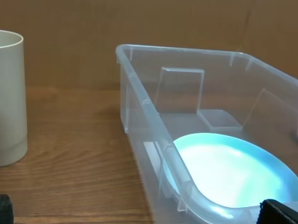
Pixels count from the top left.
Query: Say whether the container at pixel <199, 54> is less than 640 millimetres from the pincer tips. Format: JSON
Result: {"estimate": true}
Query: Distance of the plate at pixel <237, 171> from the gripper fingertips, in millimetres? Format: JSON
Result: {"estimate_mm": 306}
